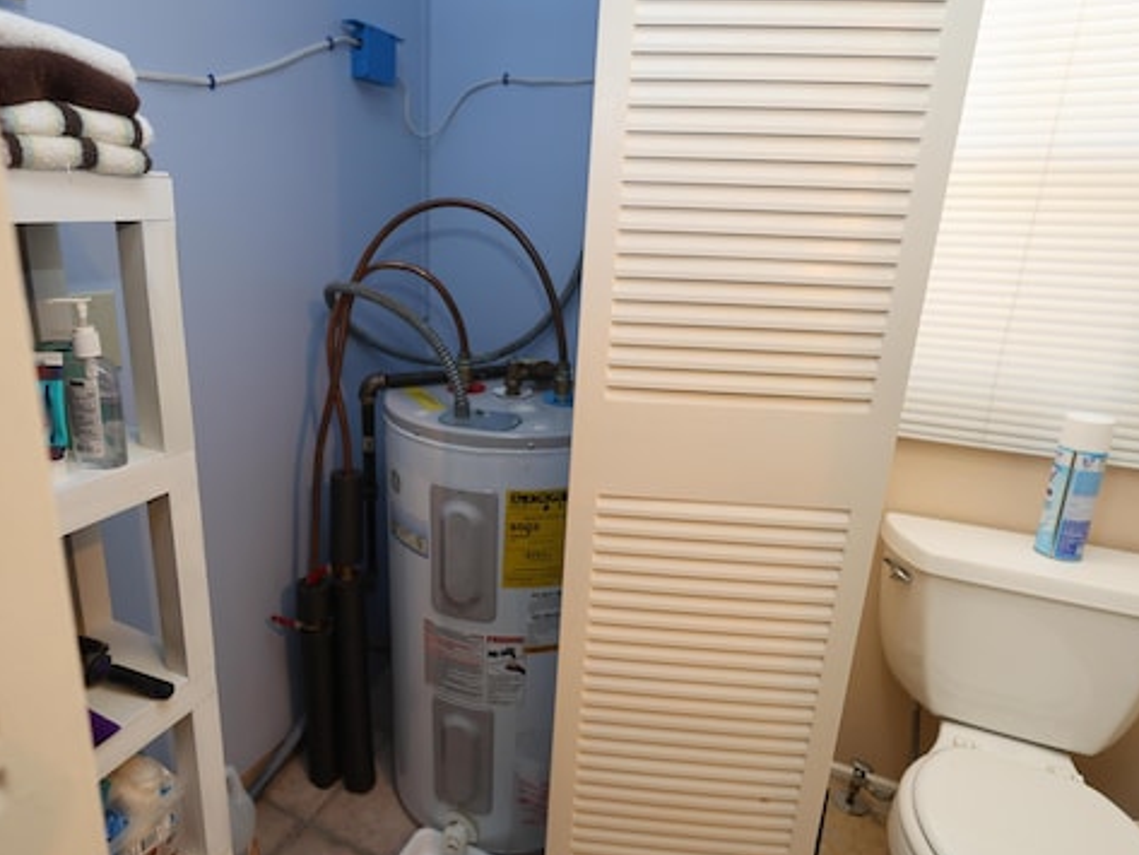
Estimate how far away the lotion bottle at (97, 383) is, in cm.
79.5
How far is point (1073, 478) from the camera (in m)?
1.206
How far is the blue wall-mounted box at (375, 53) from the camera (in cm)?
155.7
